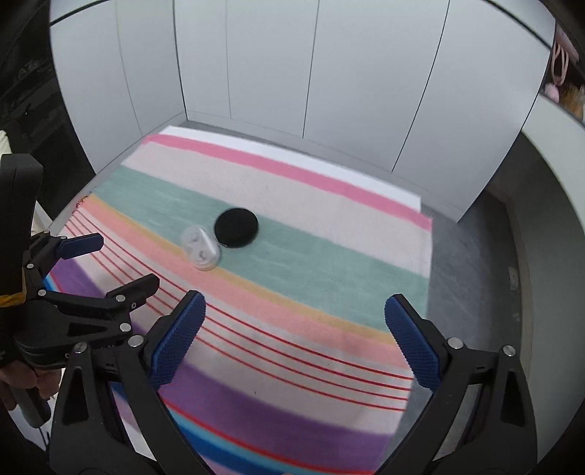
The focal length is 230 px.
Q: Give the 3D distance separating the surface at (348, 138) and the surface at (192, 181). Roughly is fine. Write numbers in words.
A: Thirty-two inches.
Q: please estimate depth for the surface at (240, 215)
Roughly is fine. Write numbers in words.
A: Ten inches.
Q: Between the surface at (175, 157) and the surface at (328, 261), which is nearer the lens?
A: The surface at (328, 261).
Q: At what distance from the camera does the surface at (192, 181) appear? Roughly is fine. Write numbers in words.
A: Twelve inches.
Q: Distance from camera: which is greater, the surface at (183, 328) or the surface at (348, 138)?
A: The surface at (348, 138).
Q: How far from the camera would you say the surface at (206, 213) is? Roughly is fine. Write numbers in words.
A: Eleven inches.
